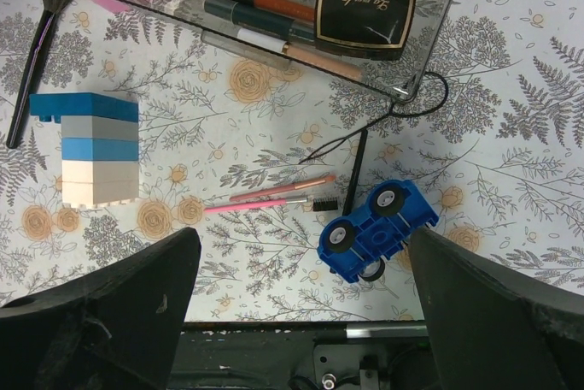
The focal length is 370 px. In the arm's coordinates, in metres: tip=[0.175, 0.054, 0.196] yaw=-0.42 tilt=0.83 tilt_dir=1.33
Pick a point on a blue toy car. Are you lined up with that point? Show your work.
Blue toy car: pixel (364, 236)
Where the gripper would land if it went straight down: (346, 195)
Gap right in the picture ≈ 0.017 m
Gap up in the picture ≈ -0.031 m
Picture right, in the arm's axes = (cos(yaw), sin(yaw)) = (cos(-0.42), sin(-0.42)) = (0.913, -0.408)
Picture up, in the arm's axes = (-sin(yaw), cos(yaw)) = (0.408, 0.913)
Move = gap right × picture right + gap up × picture up = 0.017 × (0.913, -0.408) + (-0.031) × (0.408, 0.913) = (0.003, -0.035) m
Target = tip + move = (0.175, 0.054) + (0.003, -0.035) = (0.178, 0.019) m
Distance to move = √(0.003² + (-0.035)²) = 0.035 m
Lined up (within 0.02 m)? 0.035 ≥ 0.02, so no
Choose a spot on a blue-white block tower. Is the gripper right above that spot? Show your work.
Blue-white block tower: pixel (99, 121)
Where the gripper would land if it went straight down: (346, 195)
Gap right in the picture ≈ -0.212 m
Gap up in the picture ≈ 0.067 m
Picture right, in the arm's axes = (cos(yaw), sin(yaw)) = (cos(-0.42), sin(-0.42)) = (0.913, -0.408)
Picture up, in the arm's axes = (-sin(yaw), cos(yaw)) = (0.408, 0.913)
Move = gap right × picture right + gap up × picture up = -0.212 × (0.913, -0.408) + 0.067 × (0.408, 0.913) = (-0.166, 0.148) m
Target = tip + move = (0.175, 0.054) + (-0.166, 0.148) = (0.009, 0.202) m
Distance to move = √((-0.166)² + 0.148²) = 0.222 m
Lined up (within 0.02 m)? 0.222 ≥ 0.02, so no
